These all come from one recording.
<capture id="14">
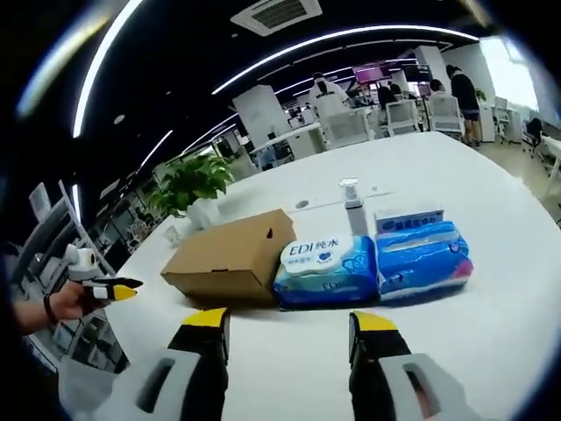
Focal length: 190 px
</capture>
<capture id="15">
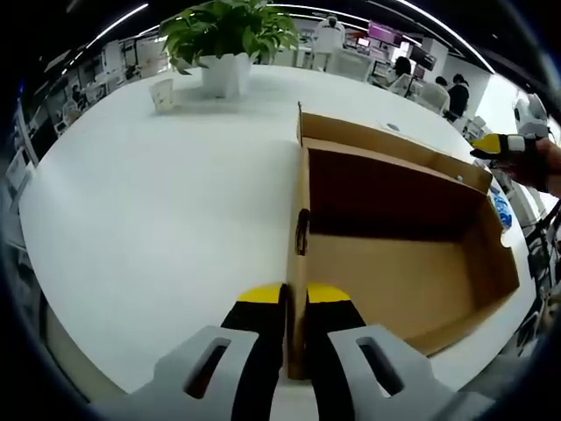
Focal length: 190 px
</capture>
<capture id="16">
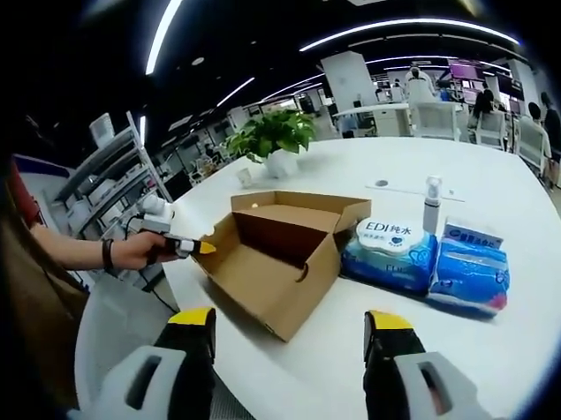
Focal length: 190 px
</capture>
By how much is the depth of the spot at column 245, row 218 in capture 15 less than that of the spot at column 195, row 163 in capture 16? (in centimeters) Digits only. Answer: 521.6
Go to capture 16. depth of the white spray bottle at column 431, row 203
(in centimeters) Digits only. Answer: 22.4
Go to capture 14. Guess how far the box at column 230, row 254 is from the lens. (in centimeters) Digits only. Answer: 28.3
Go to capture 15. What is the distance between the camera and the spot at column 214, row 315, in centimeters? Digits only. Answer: 13.7
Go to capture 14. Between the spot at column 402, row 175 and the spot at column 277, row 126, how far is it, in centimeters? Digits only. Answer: 527.5
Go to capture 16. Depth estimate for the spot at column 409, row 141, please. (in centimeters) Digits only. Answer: 72.3
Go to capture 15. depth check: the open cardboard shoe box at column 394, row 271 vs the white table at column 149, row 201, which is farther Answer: white table
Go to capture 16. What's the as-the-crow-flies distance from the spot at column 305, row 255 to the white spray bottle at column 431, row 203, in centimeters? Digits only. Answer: 24.3
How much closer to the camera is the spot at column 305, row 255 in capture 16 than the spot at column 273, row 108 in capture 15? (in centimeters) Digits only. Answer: 5.5
